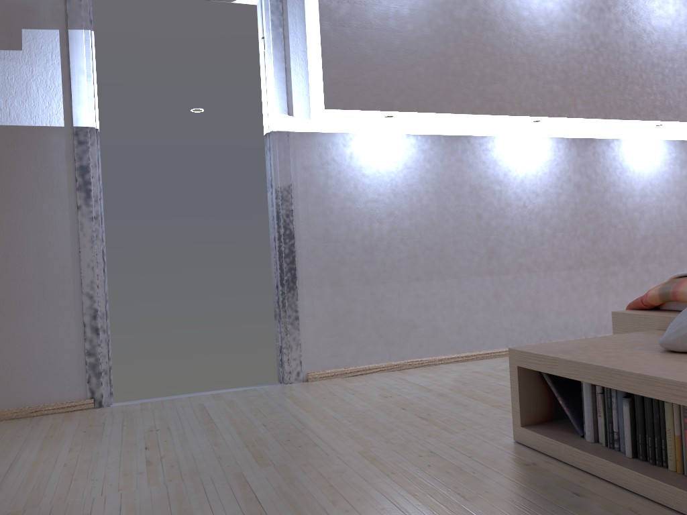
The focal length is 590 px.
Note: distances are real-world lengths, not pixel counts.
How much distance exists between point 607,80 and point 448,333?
1.79 meters

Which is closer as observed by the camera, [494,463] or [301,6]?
[494,463]

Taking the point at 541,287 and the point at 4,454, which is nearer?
the point at 4,454

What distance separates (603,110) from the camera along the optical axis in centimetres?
354

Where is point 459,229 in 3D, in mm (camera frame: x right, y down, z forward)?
(673, -165, 3439)

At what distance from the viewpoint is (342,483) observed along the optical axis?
65.4 inches

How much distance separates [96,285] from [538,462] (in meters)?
2.05

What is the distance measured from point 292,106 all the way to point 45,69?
1.17 meters

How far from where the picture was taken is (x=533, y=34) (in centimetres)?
338

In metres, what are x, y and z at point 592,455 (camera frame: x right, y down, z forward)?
(0.67, 0.54, 1.61)

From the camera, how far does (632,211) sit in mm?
3882

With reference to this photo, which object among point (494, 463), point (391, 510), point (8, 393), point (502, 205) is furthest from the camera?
point (502, 205)

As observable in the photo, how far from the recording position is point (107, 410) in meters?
2.71

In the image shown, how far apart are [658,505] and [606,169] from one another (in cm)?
284

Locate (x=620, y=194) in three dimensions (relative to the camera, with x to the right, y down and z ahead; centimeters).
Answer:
(179, -41, 385)

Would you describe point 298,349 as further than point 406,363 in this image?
No

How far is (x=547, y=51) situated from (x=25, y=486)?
10.7ft

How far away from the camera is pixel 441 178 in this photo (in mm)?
3405

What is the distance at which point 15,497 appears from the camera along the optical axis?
1699 millimetres

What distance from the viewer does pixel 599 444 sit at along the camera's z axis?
169 cm

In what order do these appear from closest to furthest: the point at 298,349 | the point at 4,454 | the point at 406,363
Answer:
the point at 4,454 → the point at 298,349 → the point at 406,363

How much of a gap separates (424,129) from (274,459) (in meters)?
2.13

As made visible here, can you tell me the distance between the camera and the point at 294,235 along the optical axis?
10.1 ft
